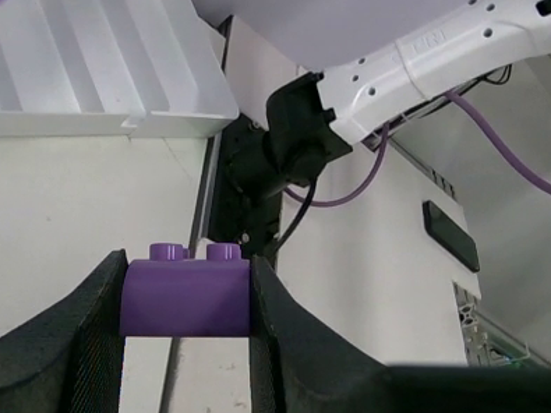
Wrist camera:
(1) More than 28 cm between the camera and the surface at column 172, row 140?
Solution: yes
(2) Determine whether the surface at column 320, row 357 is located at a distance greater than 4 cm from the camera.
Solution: yes
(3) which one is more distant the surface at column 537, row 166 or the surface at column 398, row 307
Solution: the surface at column 537, row 166
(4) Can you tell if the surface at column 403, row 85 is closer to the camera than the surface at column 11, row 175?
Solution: no
